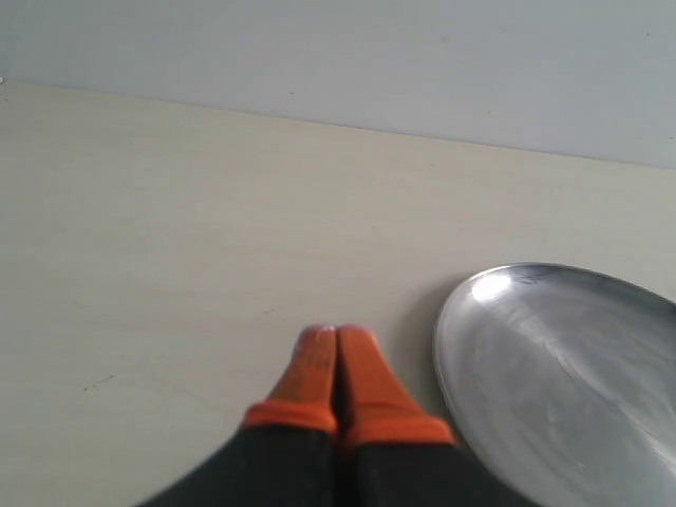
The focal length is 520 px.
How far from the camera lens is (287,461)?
0.067 metres

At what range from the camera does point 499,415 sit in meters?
0.333

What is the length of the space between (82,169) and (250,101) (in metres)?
0.228

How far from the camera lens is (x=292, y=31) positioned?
23.61 inches

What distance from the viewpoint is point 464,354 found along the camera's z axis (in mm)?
366

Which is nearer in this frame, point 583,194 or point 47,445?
point 47,445

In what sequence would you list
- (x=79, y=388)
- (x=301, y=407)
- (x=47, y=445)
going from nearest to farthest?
(x=301, y=407), (x=47, y=445), (x=79, y=388)

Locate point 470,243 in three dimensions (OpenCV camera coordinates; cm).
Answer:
(12.6, 1.2, 48.7)

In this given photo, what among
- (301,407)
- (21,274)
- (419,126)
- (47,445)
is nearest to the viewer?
(301,407)

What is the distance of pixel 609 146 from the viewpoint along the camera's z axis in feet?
2.259

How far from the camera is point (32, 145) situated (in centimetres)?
51.6

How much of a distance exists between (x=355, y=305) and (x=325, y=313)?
0.025m

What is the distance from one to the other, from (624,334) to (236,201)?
13.68 inches

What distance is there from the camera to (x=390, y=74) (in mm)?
631

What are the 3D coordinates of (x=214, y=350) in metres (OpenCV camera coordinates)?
(-0.079, 0.078, 0.341)

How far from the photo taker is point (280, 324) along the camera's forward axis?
368 mm

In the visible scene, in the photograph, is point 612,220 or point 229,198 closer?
point 229,198

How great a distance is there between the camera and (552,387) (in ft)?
1.178

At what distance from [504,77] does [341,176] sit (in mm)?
248

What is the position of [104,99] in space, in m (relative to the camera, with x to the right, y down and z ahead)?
(-0.276, -0.155, 0.623)

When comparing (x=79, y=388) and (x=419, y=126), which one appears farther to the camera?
(x=419, y=126)

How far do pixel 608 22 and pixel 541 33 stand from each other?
0.075 meters

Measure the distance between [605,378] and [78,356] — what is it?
0.354 m
